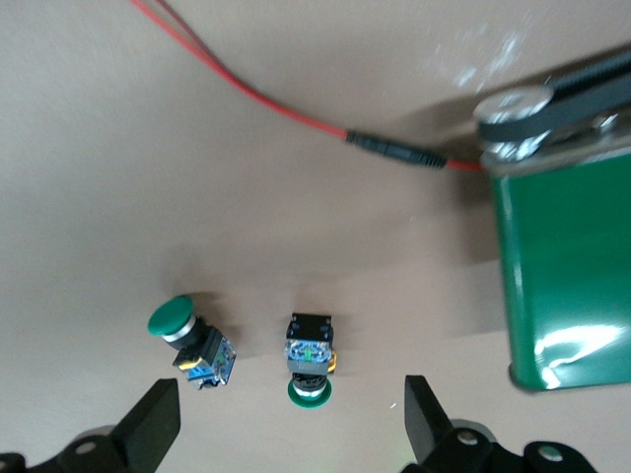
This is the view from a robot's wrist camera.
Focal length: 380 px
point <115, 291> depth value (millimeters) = 318
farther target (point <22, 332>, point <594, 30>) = point <22, 332>
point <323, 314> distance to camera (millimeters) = 311
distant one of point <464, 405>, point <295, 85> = point <464, 405>
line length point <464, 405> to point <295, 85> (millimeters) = 321
